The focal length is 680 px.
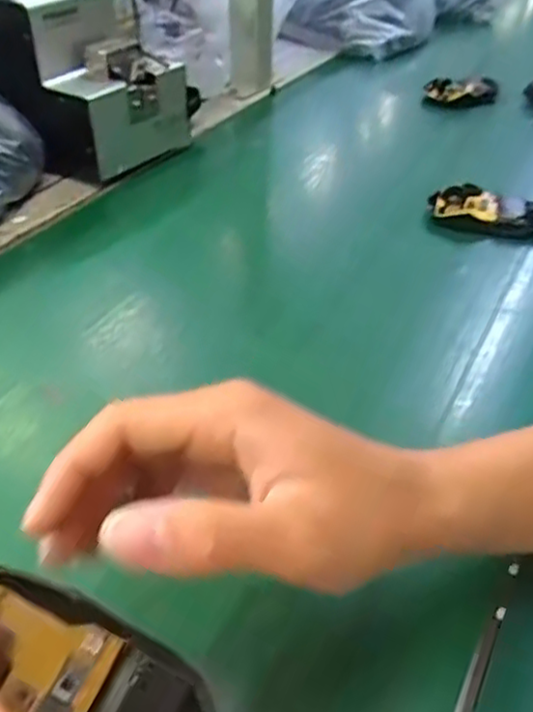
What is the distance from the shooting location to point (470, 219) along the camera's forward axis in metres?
0.55

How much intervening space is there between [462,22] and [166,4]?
519 millimetres

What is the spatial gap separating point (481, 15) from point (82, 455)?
3.955ft

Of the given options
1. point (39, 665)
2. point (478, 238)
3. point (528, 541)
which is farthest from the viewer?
point (478, 238)

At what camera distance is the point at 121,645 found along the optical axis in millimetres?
210

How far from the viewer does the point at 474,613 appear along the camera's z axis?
1.003 feet

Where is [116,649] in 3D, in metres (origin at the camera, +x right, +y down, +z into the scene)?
(-0.046, 0.089, 0.209)

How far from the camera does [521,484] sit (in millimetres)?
271

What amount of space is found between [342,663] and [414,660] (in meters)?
0.03

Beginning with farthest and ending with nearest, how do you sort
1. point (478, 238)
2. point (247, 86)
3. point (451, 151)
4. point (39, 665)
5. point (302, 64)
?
point (302, 64) > point (451, 151) > point (247, 86) > point (478, 238) > point (39, 665)

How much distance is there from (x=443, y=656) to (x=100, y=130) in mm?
477

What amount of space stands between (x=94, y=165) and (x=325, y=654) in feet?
1.47

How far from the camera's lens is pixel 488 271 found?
1.636 feet

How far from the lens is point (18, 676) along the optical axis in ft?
0.65

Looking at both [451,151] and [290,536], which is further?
[451,151]

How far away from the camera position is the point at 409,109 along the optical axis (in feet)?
2.73

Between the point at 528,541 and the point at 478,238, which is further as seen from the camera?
the point at 478,238

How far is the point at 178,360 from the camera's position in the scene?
813 mm

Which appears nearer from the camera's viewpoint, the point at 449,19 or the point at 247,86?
the point at 247,86

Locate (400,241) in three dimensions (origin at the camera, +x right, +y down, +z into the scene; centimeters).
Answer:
(10.9, -9.4, 55.7)

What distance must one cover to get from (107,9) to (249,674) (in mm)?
551

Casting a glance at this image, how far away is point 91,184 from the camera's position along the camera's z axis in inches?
23.74

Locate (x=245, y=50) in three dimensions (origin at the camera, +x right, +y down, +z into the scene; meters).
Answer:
(-0.025, -0.363, 0.800)
